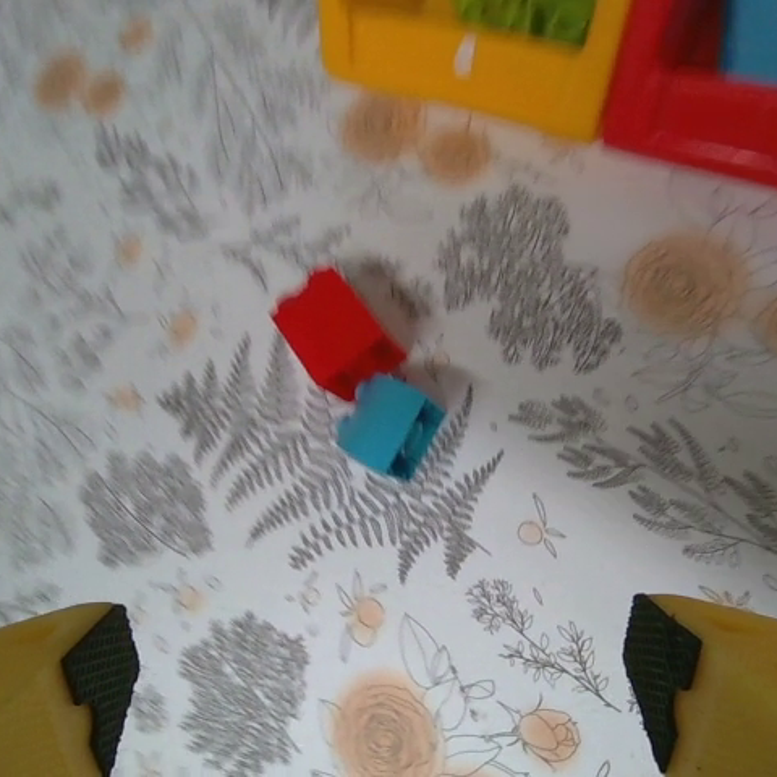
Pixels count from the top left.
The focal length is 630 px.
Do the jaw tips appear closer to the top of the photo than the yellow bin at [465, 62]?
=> no
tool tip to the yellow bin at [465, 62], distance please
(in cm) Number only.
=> 21.1
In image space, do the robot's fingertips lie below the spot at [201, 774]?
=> no
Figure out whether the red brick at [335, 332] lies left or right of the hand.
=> left
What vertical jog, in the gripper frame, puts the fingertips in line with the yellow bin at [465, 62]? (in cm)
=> up 8.3
